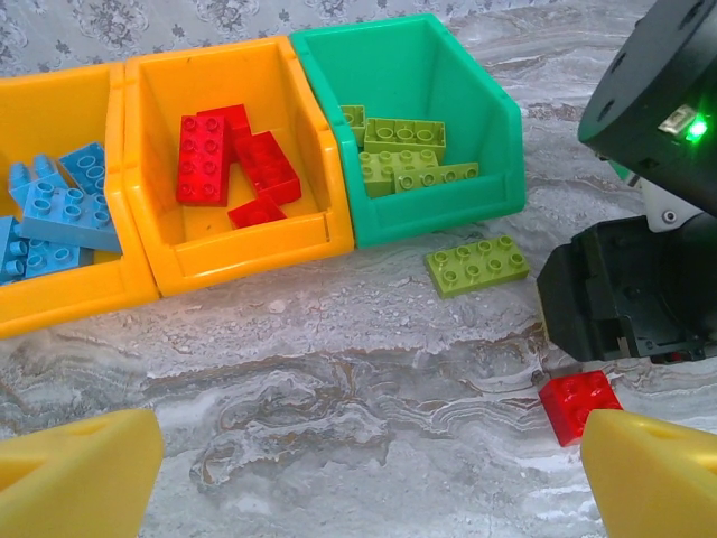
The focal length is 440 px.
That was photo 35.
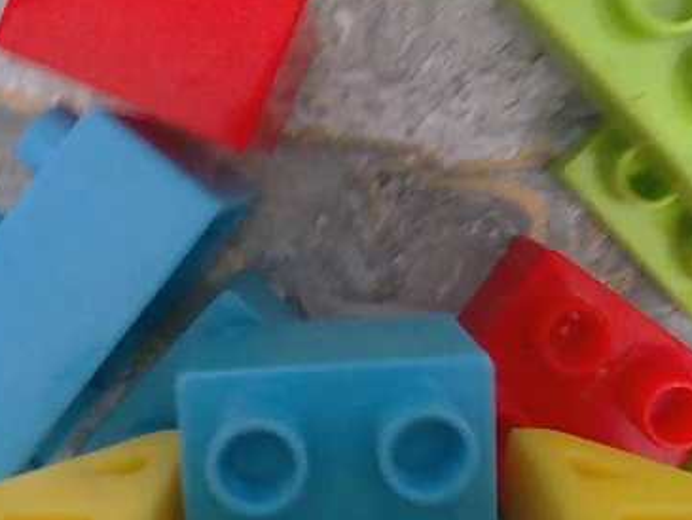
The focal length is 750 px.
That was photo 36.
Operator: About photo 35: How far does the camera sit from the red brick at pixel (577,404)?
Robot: The camera's distance to the red brick at pixel (577,404) comes out to 23.1 cm.
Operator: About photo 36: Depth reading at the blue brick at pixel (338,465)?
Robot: Looking through the camera, the blue brick at pixel (338,465) is about 7.5 cm away.
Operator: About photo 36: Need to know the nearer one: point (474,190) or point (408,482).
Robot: Checking point (474,190) against point (408,482), the one with less depth is point (408,482).
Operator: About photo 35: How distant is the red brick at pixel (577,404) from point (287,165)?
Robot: A string stretched from point (287,165) to the red brick at pixel (577,404) would measure 24.7 cm.
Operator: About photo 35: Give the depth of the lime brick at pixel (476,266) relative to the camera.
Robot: Relative to the camera, the lime brick at pixel (476,266) sits at a depth of 28.9 cm.
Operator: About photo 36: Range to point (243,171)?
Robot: Point (243,171) lies at roughly 11.5 cm from the camera.
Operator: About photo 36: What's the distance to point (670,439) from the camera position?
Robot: In camera coordinates, point (670,439) has a depth of 9.7 cm.
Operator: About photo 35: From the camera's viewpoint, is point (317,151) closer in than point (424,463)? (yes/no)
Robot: No.
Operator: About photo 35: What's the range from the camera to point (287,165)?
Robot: Looking through the camera, point (287,165) is about 33.0 cm away.
